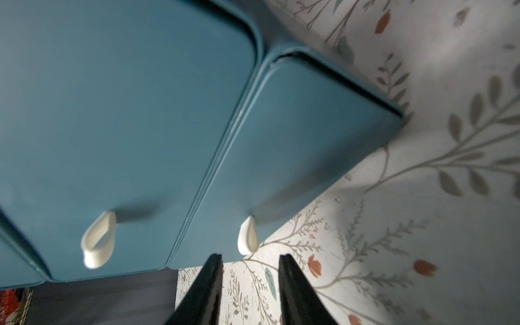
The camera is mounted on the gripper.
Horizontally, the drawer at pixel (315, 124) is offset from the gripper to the right.
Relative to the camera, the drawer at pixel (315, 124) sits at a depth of 7.0 cm.
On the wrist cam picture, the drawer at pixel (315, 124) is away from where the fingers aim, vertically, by 6.8 cm up.
